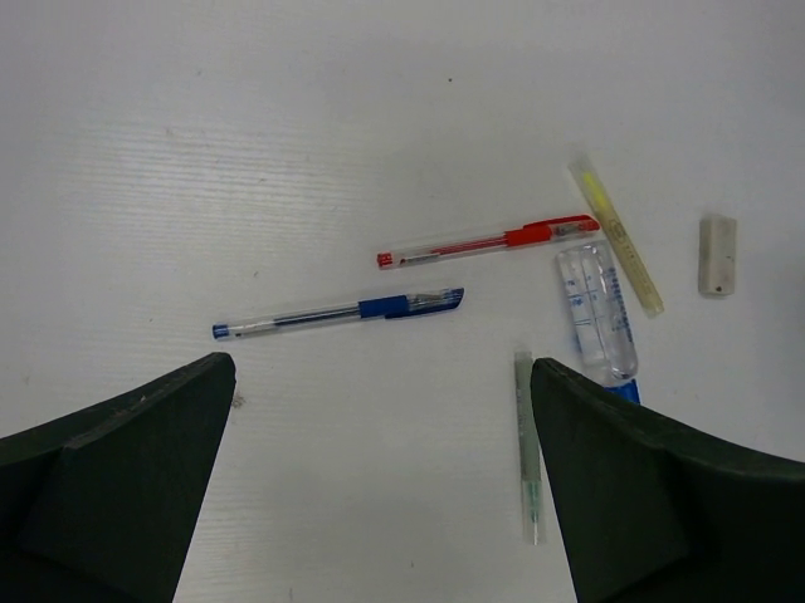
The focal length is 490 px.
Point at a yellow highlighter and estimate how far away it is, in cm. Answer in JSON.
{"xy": [585, 176], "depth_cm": 33.0}
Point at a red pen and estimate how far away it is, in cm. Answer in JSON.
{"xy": [546, 231], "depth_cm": 31.6}
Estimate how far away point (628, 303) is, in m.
0.331
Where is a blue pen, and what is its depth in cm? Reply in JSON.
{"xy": [398, 307], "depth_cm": 29.6}
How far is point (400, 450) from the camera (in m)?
0.296
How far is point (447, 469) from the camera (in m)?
0.301
